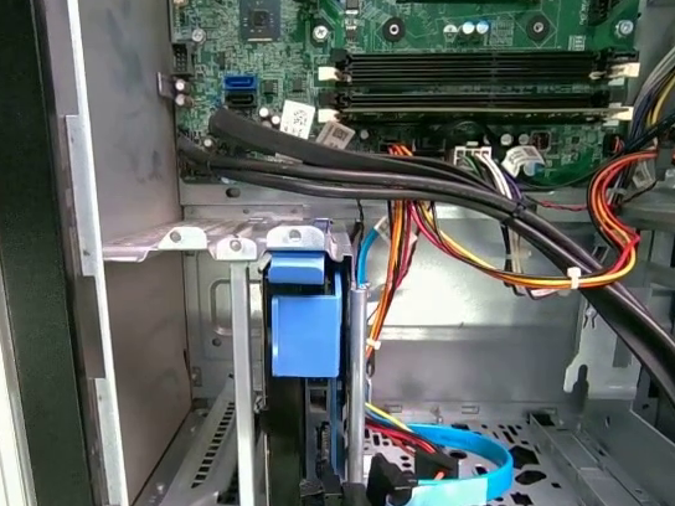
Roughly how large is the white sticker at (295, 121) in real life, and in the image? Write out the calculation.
Physical span ~ 1.4 cm
Opposite edges: (291, 134), (302, 102)
Span in pixels = sqrt((302 - 291)**2 + (134 - 102)**2) = 34 px
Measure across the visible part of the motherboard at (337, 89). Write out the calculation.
Physical span ~ 23.2 cm
Opposite edges: (174, 89), (627, 89)
Span in pixels = 627 - 174 = 453 px
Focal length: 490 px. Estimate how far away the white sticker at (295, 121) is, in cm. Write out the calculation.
Distance from the camera = focal length * physical span / span in pixels = 490 * 1.4 / 34 = 20.2 cm
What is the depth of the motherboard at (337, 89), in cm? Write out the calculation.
Distance from the camera = focal length * physical span / span in pixels = 490 * 23.2 / 453 = 25.1 cm
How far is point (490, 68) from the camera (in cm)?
25.2
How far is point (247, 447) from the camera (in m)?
0.167
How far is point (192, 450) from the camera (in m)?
0.250
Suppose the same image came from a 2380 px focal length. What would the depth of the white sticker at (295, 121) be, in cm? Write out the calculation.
Distance from the camera = focal length * physical span / span in pixels = 2380 * 1.4 / 34 = 98.0 cm
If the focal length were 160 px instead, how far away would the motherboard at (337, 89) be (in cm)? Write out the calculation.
Distance from the camera = focal length * physical span / span in pixels = 160 * 23.2 / 453 = 8.2 cm
